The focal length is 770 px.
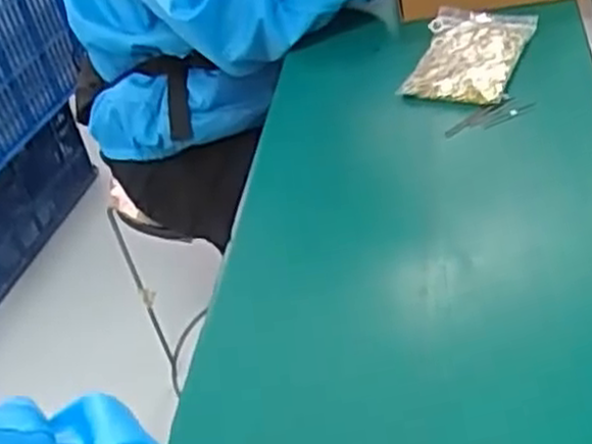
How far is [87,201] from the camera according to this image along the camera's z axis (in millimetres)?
1929

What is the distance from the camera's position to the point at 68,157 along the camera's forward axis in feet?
6.261

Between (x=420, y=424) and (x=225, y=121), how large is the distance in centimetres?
44.2

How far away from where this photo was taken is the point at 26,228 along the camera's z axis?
5.948ft

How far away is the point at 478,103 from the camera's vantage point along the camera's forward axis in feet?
2.198

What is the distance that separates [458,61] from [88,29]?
18.24 inches

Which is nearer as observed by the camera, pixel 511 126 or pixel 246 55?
pixel 511 126

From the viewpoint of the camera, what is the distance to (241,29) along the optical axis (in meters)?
0.820

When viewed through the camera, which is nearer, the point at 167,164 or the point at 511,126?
the point at 511,126

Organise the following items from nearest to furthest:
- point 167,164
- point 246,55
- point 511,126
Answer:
1. point 511,126
2. point 246,55
3. point 167,164

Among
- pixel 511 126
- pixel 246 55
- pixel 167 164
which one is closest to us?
pixel 511 126

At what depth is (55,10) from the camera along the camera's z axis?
5.202 feet

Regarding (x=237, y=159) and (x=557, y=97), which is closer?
(x=557, y=97)

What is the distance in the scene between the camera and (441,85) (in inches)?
26.72

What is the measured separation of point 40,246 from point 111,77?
3.201 ft

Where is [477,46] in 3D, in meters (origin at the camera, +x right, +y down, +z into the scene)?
(0.172, -0.167, 0.713)

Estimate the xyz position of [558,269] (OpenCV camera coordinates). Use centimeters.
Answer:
(27.6, 5.0, 78.2)

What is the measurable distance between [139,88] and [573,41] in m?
0.517

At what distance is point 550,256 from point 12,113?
1162mm

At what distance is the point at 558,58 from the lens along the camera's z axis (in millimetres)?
697

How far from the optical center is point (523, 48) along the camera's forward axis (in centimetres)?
71.1

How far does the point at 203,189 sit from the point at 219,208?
0.034 meters

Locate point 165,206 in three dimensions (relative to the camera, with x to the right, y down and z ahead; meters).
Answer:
(-0.167, -0.021, 1.040)
